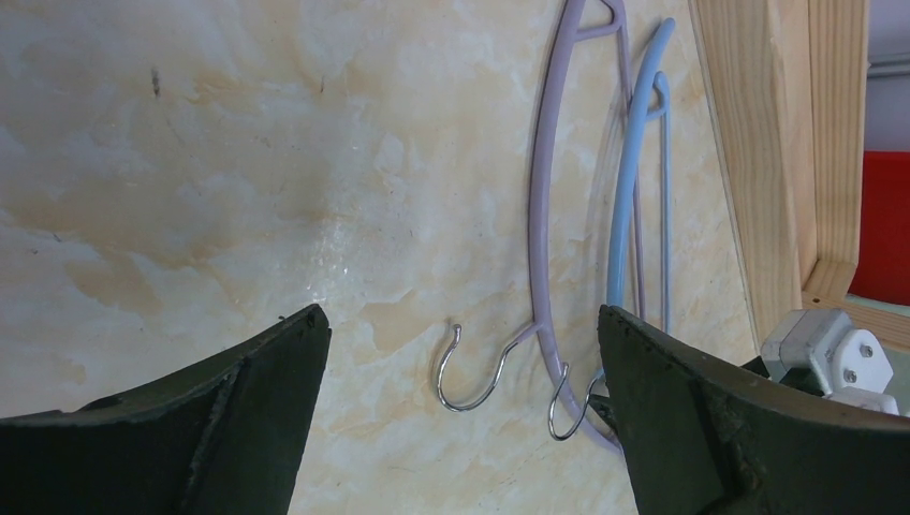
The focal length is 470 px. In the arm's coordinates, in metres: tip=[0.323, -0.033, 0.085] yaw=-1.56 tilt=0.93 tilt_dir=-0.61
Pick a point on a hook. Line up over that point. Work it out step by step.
Hook: pixel (456, 340)
Where the gripper would land: (357, 279)
Offset right in the picture: about 0.059 m
Offset up in the picture: about -0.042 m
Picture right, in the arm's axes = (cos(yaw), sin(yaw)) = (cos(-1.56), sin(-1.56)) = (0.011, -1.000)
Picture up, in the arm's axes = (-sin(yaw), cos(yaw)) = (1.000, 0.011)
Move = offset right * picture right + offset up * picture up = 0.059 * (0.011, -1.000) + (-0.042) * (1.000, 0.011) = (-0.041, -0.059) m
New position = tip + move = (0.323, -0.033) + (-0.041, -0.059) = (0.282, -0.092) m
Length of the move = sqrt((-0.041)^2 + (-0.059)^2) = 0.072 m
Lined up already (within 0.02 m)? 0.072 >= 0.02, so no
